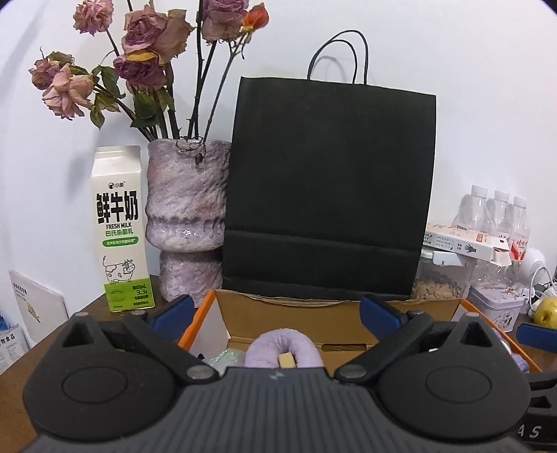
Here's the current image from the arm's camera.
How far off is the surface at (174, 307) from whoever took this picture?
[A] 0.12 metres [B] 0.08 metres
A
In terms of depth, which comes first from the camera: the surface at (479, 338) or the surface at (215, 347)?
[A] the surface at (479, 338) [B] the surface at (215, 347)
A
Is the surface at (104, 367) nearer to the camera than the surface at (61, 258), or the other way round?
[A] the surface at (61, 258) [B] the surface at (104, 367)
B
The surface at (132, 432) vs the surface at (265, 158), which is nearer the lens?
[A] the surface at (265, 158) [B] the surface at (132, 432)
B
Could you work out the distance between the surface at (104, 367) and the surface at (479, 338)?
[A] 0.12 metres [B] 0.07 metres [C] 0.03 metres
A
